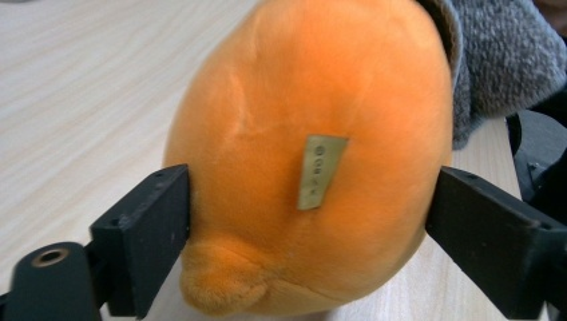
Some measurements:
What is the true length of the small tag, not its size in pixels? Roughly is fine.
~20 mm.

